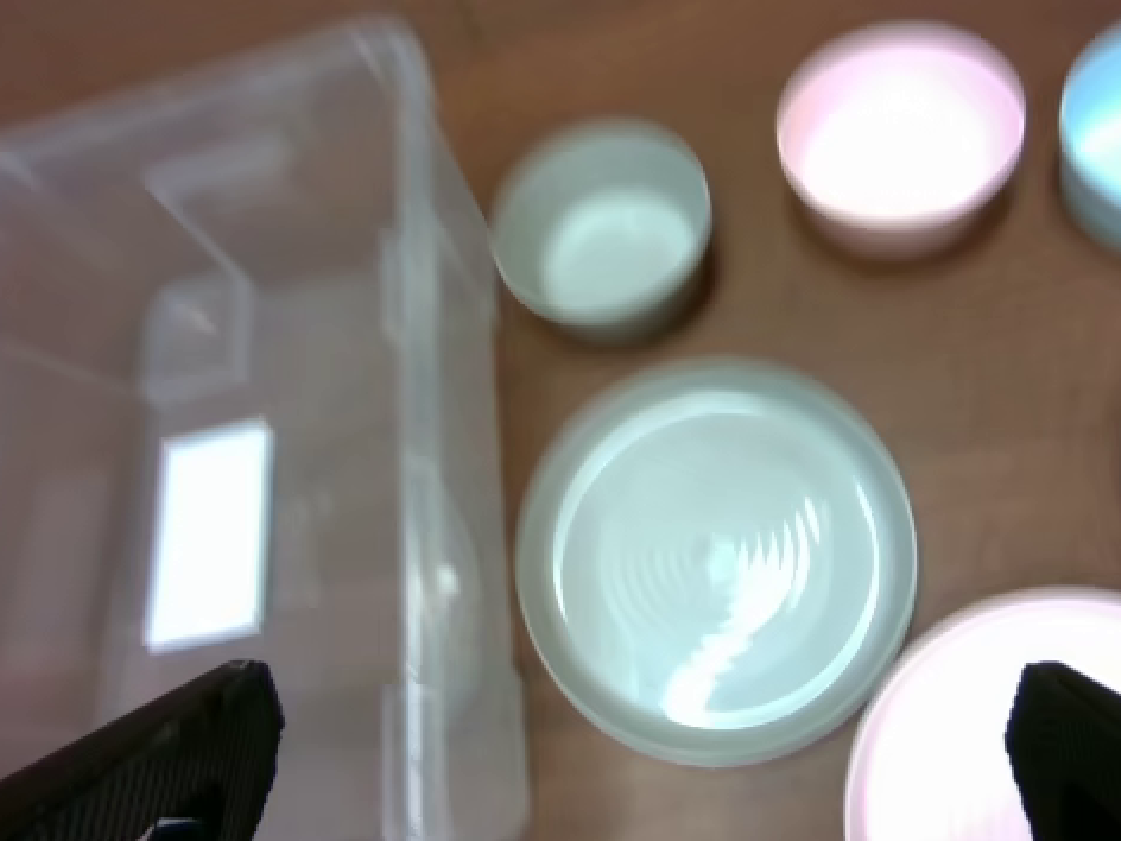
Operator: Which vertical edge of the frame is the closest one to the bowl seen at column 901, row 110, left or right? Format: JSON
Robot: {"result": "right"}
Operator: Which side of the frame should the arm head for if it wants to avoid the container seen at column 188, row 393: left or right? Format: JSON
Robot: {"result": "right"}
